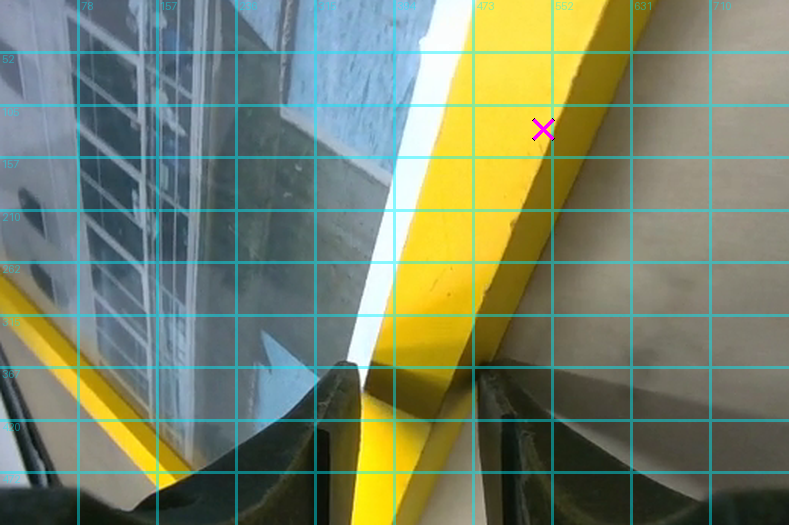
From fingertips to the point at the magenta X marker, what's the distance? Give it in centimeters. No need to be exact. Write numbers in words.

Seven centimetres

